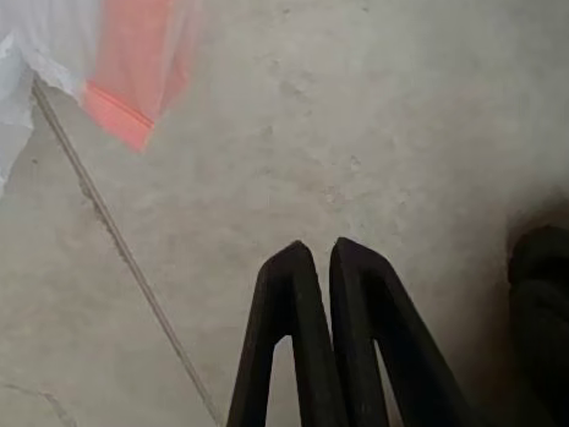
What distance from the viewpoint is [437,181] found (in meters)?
0.408

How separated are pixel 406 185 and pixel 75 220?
162 mm

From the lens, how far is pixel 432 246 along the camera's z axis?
1.380 feet

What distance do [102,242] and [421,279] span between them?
0.558ft

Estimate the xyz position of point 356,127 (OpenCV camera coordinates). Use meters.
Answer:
(0.033, -0.039, 0.384)

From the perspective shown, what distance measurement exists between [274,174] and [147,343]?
103mm

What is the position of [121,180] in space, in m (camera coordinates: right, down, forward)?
(-0.073, -0.014, 0.356)

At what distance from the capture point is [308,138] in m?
0.378

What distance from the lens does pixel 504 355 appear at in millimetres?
460

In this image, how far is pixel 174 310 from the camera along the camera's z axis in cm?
38.5

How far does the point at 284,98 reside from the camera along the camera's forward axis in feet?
1.207

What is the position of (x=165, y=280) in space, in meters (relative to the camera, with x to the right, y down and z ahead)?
(-0.057, 0.033, 0.378)

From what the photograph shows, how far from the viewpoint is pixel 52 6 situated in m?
0.215

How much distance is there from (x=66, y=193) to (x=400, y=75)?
0.533 ft

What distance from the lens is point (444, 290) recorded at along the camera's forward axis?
432 mm

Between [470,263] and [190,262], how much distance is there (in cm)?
15.3

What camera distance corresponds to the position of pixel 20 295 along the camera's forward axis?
35.8 centimetres
